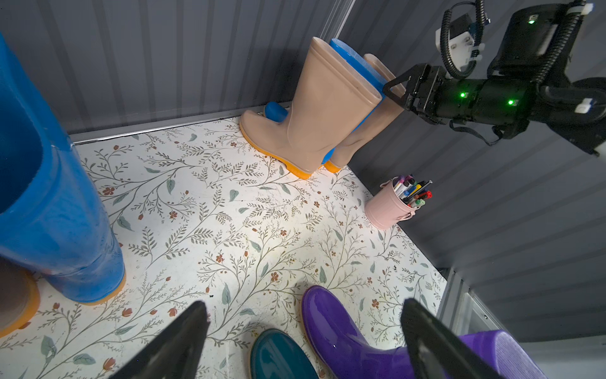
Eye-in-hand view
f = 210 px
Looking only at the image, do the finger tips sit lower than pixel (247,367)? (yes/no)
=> No.
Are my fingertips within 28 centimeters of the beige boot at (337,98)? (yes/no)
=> no
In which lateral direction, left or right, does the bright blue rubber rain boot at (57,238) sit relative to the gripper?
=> Left, as far as I can tell.
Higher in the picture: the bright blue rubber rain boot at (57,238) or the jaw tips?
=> In the picture, the bright blue rubber rain boot at (57,238) appears higher than the jaw tips.
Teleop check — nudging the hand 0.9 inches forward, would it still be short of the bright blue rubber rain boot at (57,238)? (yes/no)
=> yes
